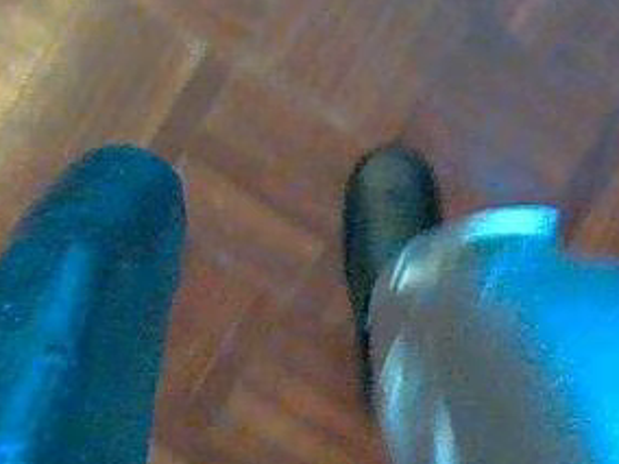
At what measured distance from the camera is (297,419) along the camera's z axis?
0.694 m

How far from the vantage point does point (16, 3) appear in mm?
659

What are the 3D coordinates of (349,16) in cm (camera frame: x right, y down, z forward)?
(2.9, -16.0, 64.2)

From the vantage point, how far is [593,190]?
650 mm

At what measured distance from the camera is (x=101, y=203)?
0.275 ft

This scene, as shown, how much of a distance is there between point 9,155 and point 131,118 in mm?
98

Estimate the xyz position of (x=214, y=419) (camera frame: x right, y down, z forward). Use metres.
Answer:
(-0.073, 0.143, 0.702)

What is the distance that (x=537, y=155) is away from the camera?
0.650 m

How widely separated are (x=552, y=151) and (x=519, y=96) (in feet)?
0.156

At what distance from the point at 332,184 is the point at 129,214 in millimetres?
583

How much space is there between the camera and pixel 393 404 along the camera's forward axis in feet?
1.376

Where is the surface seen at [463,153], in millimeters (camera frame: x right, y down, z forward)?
(114, -59, 654)

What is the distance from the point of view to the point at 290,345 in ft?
2.252

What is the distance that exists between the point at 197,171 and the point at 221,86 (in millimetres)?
67

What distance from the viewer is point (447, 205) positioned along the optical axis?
0.662 m

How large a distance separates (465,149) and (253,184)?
0.527 feet

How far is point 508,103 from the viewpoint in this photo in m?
0.645

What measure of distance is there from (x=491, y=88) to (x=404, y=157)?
8.4 cm
